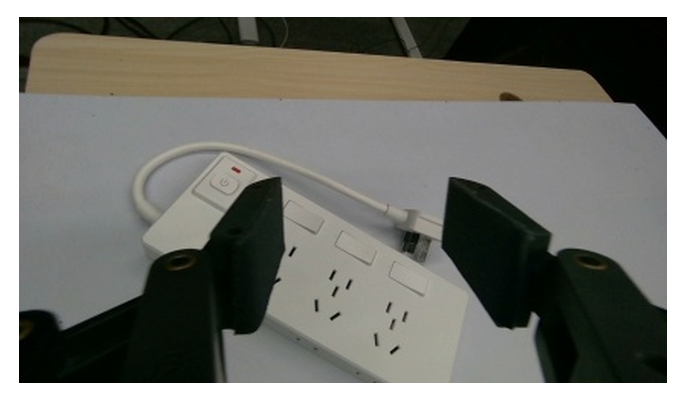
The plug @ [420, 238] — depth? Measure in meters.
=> 0.261 m
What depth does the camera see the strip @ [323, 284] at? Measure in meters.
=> 0.217 m
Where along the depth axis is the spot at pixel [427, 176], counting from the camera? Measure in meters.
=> 0.327 m
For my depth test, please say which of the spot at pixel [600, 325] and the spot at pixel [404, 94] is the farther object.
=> the spot at pixel [404, 94]
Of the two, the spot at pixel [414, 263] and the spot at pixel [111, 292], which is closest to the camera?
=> the spot at pixel [111, 292]
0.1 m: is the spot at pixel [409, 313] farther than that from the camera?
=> yes
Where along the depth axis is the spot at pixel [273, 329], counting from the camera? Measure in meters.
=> 0.213 m
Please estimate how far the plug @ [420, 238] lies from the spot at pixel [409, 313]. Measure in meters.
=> 0.061 m
